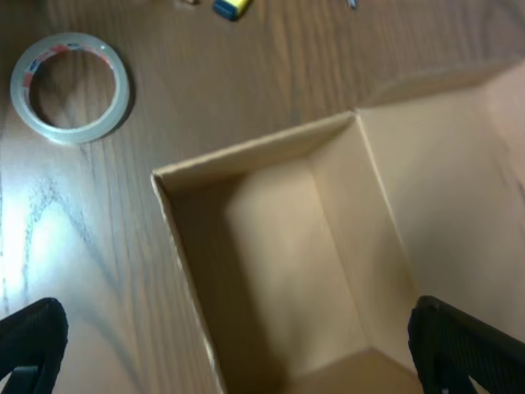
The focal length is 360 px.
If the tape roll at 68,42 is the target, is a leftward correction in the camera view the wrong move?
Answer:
No
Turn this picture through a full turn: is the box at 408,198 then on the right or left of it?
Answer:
Right
